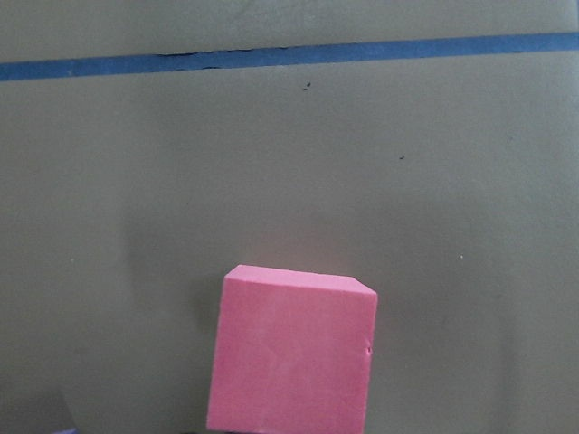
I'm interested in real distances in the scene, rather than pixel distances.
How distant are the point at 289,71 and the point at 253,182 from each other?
64 millimetres

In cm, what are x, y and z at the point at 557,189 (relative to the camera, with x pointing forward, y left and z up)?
(22.9, -14.6, 1.4)

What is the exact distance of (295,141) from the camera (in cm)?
22.8

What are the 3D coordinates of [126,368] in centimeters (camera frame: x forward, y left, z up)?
(22.3, 8.8, -8.2)

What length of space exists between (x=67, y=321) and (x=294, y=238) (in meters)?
0.13

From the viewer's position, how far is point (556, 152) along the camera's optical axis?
230mm

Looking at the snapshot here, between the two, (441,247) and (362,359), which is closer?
(362,359)

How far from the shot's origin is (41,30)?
8.97 inches

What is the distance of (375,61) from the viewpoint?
229 millimetres

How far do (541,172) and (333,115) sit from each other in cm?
11.8

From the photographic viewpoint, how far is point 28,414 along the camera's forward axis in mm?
221

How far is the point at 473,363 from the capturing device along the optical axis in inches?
8.86

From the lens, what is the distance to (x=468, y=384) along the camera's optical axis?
0.23 meters

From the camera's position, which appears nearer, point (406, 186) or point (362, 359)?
point (362, 359)

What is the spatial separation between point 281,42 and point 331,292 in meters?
0.14

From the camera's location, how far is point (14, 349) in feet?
0.73

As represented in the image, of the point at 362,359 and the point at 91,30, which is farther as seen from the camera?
the point at 91,30

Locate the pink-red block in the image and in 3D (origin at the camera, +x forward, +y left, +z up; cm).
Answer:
(291, 351), at (16.6, 0.0, -5.4)
